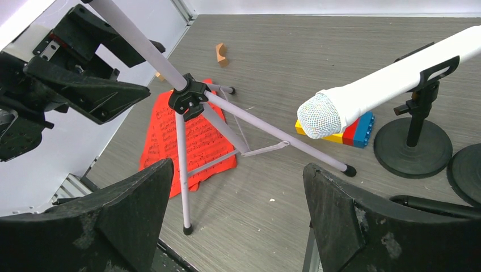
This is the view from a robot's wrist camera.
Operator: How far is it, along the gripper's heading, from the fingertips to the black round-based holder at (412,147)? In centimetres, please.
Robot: 17.1cm
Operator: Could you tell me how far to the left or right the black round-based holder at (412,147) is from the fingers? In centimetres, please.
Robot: right 29.7cm
